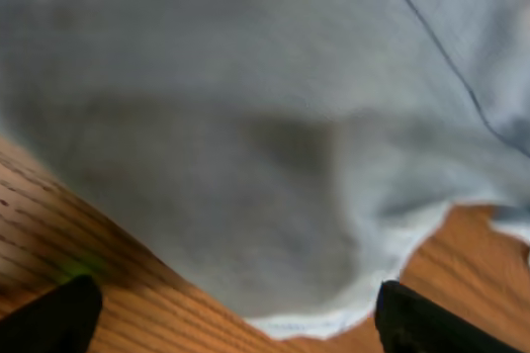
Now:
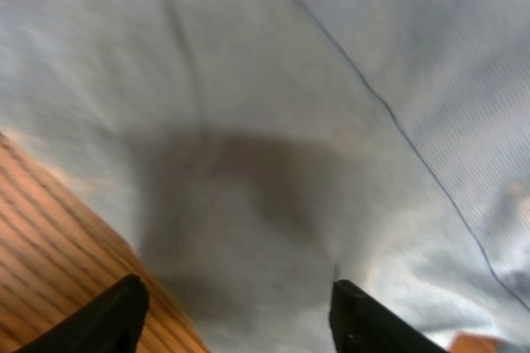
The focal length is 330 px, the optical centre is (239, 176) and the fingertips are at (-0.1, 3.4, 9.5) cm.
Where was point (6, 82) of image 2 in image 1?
out of view
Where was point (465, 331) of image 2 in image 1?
[456, 200]
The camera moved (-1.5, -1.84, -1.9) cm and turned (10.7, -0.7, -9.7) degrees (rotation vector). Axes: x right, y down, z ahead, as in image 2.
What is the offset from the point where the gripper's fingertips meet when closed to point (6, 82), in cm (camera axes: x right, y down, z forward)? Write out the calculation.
In image 1: out of view, so can't triangulate
Depth ~ 8.2 cm
Right of the camera = (x - centre x) * depth / focal length = (6 - 239) * 8.2 / 330 = -5.8 cm
Down from the camera = (y - centre y) * depth / focal length = (82 - 176) * 8.2 / 330 = -2.3 cm
From the fingertips = (right, down, depth) - fingertips = (-5.8, -2.3, 8.2) - (-0.1, 3.4, 9.5) = (-5.7, -5.7, -1.3) cm
Between the fingers? no
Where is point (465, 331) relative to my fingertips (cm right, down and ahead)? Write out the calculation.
In image 1: (456, 200)
Lens distortion: small
With the camera's turn undone = (456, 200) rotated by (-10.7, 0.7, 9.7) degrees = (458, 303)
Disparity in y = 303 - 331 = -28 px
Pixels from centre = 303 - 176 = 127 px
Depth = (focal length * move down - pixels from centre * move ahead) / disparity = (330 * (-1.84) - 127 * (-1.9)) / (-28) = (-607.2 - (-241.3)) / (-28) = -365.9 / (-28) = 13.1 cm
Right of the camera = (x - centre x) * depth / focal length = (465 - 239) * 13.1 / 330 = 9.0 cm
Down from the camera = (y - centre y) * depth / focal length = (331 - 176) * 13.1 / 330 = 6.2 cm
From the fingertips = (right, down, depth) - fingertips = (9.0, 6.2, 13.1) - (-0.1, 3.4, 9.5) = (9.1, 2.8, 3.6) cm
Between the fingers? no
